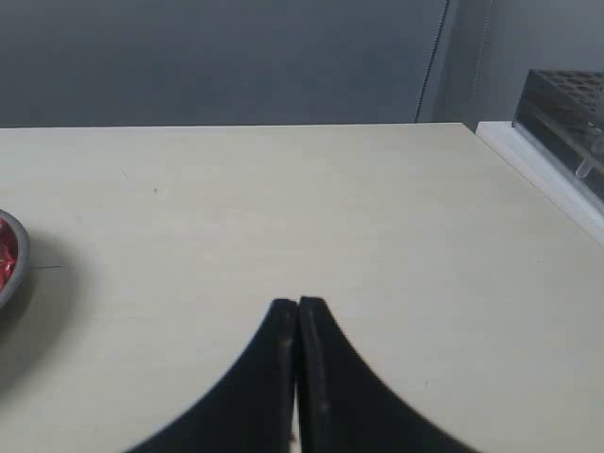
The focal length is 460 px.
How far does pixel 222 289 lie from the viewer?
0.39 m

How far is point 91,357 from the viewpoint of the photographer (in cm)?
32.9

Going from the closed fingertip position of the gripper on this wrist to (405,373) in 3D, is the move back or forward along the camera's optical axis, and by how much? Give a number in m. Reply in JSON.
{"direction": "forward", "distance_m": 0.210}

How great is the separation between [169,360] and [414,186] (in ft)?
1.11

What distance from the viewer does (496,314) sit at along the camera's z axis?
0.38 meters

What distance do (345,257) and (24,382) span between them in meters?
0.27

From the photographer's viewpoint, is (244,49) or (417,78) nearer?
(244,49)

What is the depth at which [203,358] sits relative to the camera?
13.08 inches

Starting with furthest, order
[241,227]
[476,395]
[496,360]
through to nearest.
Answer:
1. [241,227]
2. [496,360]
3. [476,395]

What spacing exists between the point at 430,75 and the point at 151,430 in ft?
2.79

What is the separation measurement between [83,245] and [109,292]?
0.07 meters

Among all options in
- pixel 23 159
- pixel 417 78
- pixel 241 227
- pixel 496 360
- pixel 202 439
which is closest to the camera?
pixel 202 439

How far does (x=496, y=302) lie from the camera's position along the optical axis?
39.3 centimetres

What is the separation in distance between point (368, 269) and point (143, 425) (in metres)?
0.22

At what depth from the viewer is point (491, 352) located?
1.142 ft

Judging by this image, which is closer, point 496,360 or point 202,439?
point 202,439

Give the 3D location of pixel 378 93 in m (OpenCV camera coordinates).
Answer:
(0.159, -0.229, 0.945)

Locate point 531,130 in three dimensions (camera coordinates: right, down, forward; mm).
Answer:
(307, -101, 622)

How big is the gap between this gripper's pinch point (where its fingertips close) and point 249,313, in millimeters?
257

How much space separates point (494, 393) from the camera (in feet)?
1.05

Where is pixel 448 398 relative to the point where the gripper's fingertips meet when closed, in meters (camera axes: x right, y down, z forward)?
(0.100, 0.097, 0.195)

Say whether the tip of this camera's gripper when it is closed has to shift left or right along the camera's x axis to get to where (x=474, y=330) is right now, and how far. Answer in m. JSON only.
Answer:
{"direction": "right", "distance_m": 0.136}

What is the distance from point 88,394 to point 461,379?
25.2 centimetres

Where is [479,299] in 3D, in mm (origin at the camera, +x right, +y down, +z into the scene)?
(151, 78, 394)

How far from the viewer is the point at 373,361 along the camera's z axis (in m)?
0.34

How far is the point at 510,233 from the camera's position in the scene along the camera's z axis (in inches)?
18.73

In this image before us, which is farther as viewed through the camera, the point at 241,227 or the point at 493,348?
the point at 241,227
